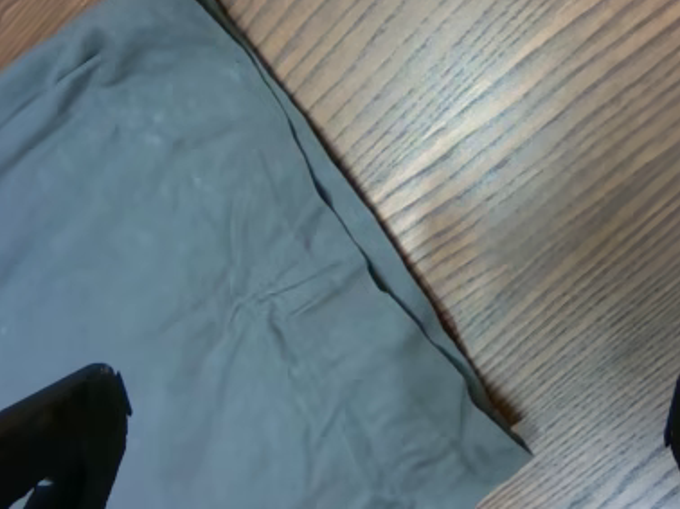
How close are the fingertips to the grey fabric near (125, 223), distance-wise? Roughly is fine. Reply in plain English.

Distance is 25cm.

